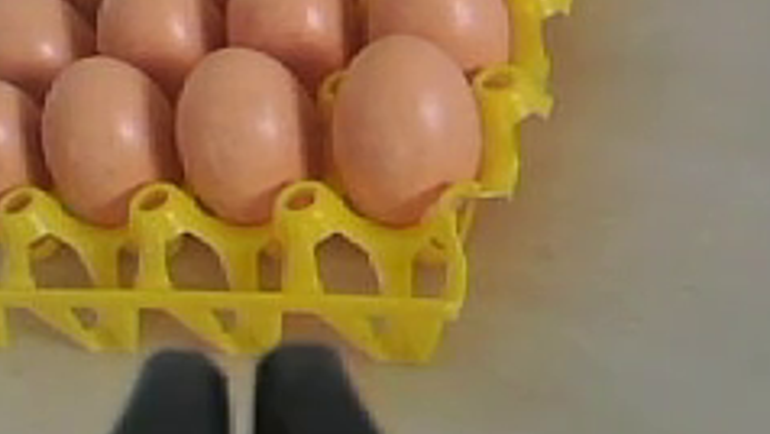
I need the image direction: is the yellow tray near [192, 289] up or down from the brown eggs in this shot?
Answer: down
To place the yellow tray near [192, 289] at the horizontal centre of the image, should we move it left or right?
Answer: right
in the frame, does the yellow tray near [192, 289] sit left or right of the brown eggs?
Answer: left
